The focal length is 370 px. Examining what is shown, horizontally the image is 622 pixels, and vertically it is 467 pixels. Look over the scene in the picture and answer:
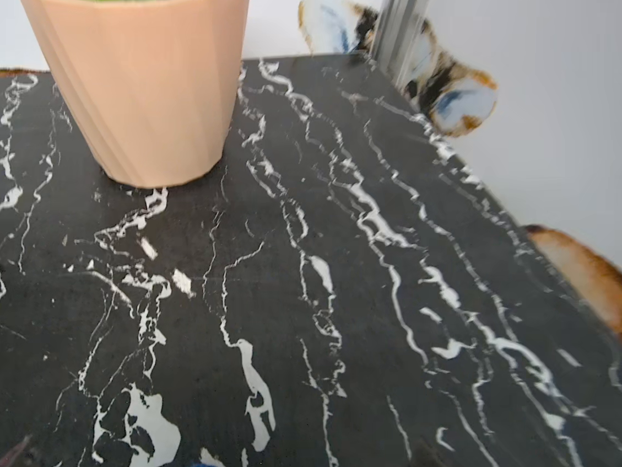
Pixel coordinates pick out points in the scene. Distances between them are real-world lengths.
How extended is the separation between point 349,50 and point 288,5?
90mm

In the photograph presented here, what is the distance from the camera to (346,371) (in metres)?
0.195

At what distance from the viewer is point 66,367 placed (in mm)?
165

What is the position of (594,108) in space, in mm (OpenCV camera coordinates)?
(191, -81, 308)

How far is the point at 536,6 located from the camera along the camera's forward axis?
1.095 ft

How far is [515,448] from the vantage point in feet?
0.616

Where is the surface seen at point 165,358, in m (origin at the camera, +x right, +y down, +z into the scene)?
(-0.076, 0.060, 0.179)

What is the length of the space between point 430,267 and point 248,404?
14.0 centimetres

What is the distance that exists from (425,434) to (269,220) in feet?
0.471

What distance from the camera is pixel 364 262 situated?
0.802ft

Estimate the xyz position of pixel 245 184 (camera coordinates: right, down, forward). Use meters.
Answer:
(-0.051, -0.034, 0.275)

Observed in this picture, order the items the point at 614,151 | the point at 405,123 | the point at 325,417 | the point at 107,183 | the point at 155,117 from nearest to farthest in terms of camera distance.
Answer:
the point at 325,417
the point at 155,117
the point at 107,183
the point at 614,151
the point at 405,123

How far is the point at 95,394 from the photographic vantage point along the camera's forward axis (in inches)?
6.31

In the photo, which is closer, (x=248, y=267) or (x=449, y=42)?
(x=248, y=267)

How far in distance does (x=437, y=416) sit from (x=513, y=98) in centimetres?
27.5

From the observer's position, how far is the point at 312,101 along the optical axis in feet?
1.224

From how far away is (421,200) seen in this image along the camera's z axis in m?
0.294

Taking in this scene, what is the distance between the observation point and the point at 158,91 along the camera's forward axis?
19.7cm

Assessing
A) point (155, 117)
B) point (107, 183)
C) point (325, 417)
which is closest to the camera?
point (325, 417)

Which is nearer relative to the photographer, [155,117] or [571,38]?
[155,117]

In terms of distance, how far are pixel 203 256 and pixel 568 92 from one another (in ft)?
0.954

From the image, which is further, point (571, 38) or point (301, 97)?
point (301, 97)

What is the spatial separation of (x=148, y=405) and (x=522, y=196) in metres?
0.337
